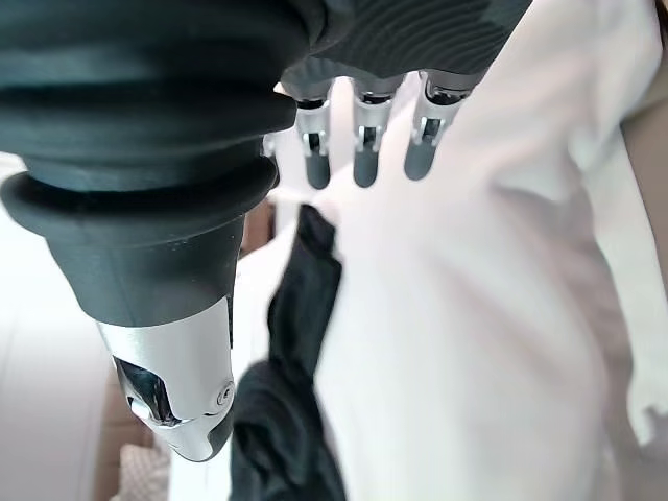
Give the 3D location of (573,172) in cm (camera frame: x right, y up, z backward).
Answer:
(23.8, 8.8, -31.5)

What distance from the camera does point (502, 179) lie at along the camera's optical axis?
0.982 ft

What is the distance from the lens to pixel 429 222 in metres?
0.306

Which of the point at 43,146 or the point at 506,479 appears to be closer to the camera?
the point at 43,146

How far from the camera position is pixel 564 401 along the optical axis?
25.6cm

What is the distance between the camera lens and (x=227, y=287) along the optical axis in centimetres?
6.8

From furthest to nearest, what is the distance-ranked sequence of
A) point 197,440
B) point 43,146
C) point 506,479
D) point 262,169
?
point 506,479 > point 197,440 > point 262,169 > point 43,146

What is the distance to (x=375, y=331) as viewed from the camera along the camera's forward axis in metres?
0.313

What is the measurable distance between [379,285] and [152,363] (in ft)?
0.884

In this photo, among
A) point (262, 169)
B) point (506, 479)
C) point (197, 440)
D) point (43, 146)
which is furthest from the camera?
point (506, 479)

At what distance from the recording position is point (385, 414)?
0.288m

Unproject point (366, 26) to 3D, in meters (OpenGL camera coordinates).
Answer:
(0.011, 0.058, -0.080)

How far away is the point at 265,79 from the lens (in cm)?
5.6

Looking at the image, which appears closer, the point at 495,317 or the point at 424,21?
the point at 424,21

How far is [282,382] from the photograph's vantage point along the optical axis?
382 millimetres

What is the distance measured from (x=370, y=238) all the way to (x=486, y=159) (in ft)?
0.421

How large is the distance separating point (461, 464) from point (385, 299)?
5.58 inches

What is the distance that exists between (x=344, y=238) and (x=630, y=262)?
0.258 meters

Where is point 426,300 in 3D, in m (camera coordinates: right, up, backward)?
(0.092, -0.030, -0.291)

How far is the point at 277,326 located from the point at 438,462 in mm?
233

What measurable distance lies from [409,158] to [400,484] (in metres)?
0.252

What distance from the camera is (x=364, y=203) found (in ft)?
1.180

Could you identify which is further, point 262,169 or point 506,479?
point 506,479
